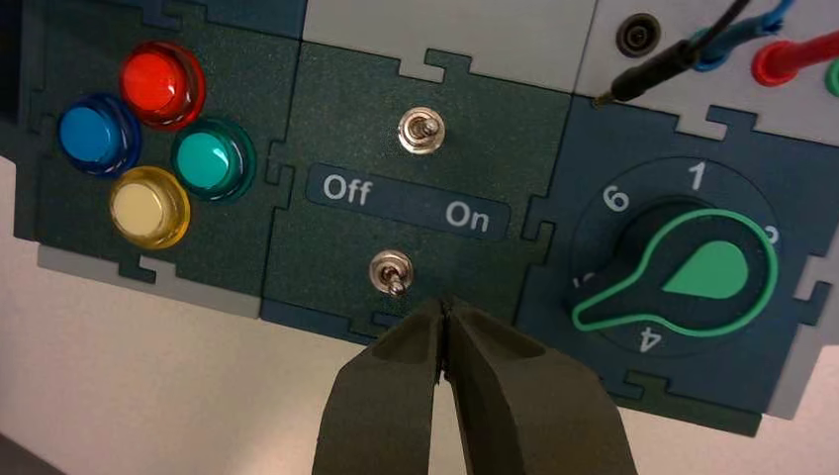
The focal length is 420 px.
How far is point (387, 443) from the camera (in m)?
0.069
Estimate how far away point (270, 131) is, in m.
0.159
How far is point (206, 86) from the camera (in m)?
0.159
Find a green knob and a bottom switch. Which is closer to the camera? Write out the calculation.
Green knob: pixel (694, 277), depth ≈ 13.2 cm
Bottom switch: pixel (391, 271), depth ≈ 16.3 cm
Depths: 13.2 < 16.3
Answer: green knob
